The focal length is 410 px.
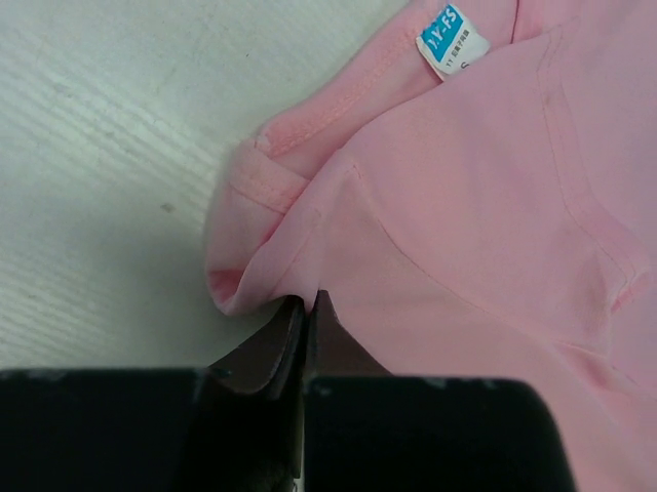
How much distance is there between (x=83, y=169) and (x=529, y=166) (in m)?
0.184

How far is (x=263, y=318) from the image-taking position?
0.148 m

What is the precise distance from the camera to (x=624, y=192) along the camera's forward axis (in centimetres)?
22.6

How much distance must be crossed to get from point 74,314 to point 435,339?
0.138m

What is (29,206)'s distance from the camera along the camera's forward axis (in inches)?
4.57

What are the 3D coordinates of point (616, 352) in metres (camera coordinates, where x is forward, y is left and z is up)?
(0.239, -0.174, -0.061)

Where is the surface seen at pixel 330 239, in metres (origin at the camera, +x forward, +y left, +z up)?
(0.150, -0.001, 0.004)

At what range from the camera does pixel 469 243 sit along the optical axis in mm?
180

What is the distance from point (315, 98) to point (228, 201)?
0.160 ft

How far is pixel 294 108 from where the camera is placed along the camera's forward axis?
0.468 ft

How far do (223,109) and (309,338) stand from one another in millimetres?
84

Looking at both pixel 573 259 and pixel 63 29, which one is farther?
pixel 573 259

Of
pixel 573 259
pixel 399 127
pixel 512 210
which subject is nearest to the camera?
pixel 399 127

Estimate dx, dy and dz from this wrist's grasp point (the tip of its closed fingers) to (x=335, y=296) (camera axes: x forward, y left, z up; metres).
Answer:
(0.004, -0.008, 0.000)

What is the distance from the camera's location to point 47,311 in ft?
0.395

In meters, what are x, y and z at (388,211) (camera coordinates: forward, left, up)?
(0.158, -0.024, 0.015)

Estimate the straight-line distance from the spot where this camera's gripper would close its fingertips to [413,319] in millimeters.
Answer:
48

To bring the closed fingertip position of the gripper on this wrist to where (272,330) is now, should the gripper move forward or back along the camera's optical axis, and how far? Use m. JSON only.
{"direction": "back", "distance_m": 0.048}

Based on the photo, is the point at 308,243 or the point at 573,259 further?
the point at 573,259

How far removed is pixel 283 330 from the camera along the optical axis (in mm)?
101

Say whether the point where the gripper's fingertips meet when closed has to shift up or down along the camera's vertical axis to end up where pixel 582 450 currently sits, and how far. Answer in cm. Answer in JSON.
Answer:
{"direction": "down", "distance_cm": 9.8}

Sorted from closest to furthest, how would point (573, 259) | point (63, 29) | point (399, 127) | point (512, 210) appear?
point (63, 29)
point (399, 127)
point (512, 210)
point (573, 259)

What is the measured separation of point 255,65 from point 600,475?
28.9 centimetres

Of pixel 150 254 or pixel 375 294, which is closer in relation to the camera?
pixel 150 254

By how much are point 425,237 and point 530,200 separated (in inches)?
2.57

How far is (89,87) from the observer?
0.390 feet

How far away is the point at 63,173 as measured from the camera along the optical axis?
0.389ft
